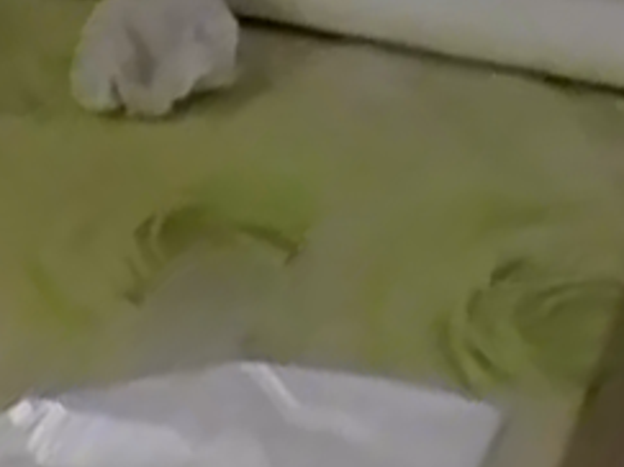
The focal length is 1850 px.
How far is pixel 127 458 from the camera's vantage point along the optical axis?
0.579 m

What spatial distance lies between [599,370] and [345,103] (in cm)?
17.7

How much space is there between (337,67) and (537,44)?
85 millimetres

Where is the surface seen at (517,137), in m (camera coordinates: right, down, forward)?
(0.080, -0.038, 0.723)

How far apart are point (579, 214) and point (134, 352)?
174mm

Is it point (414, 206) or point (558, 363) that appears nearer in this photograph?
point (558, 363)

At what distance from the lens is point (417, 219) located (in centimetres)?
69.5

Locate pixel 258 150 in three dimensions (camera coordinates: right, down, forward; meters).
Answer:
(-0.021, -0.033, 0.727)

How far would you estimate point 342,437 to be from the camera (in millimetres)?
587

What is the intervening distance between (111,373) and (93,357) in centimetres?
1.2

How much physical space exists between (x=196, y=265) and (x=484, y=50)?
186 mm

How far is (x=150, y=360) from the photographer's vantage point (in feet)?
2.041

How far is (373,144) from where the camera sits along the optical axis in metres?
0.726

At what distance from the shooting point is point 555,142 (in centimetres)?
71.5

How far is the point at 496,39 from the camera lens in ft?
2.562

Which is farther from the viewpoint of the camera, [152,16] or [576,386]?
[152,16]

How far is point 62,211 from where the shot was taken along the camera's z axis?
69.5cm

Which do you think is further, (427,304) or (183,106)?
(183,106)

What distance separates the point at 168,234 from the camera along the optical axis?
0.683 m

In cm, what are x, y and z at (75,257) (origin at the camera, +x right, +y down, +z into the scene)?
(-8.6, 0.9, 67.2)

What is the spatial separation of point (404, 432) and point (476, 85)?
21.3cm
